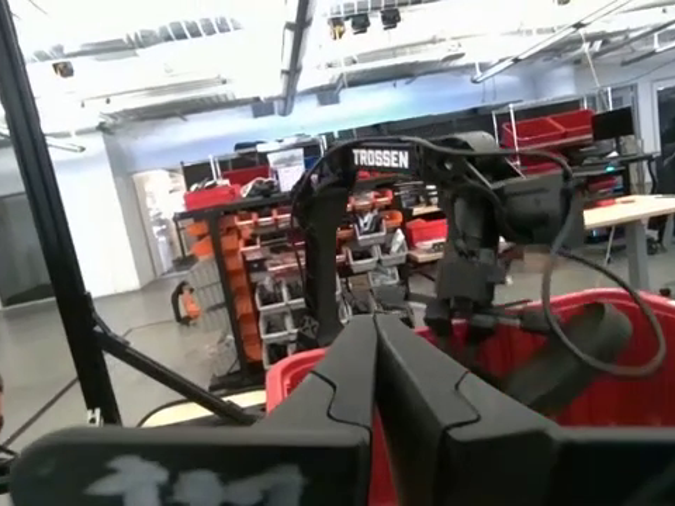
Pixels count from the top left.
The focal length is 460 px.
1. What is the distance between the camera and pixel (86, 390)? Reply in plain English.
I'd say 2.4 ft.
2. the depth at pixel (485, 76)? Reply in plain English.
It's roughly 18.4 ft from the lens.
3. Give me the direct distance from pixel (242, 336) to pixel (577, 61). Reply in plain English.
The distance is about 17.6 ft.
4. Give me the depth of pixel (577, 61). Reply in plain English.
About 18.5 ft.
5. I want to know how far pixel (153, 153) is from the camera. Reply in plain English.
Depth: 18.1 ft.
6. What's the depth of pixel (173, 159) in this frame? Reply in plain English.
It's about 18.2 ft away.
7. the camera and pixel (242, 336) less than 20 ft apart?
Yep.
